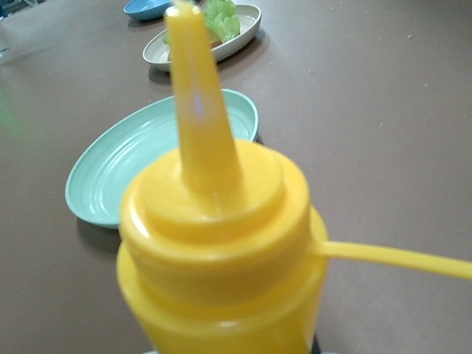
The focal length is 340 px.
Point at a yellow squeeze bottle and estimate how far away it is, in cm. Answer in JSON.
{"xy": [221, 277], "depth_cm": 6.3}
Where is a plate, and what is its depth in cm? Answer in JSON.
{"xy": [133, 143], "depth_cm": 38.4}
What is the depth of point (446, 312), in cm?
18.5
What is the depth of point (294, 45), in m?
0.471
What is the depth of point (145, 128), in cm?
39.3
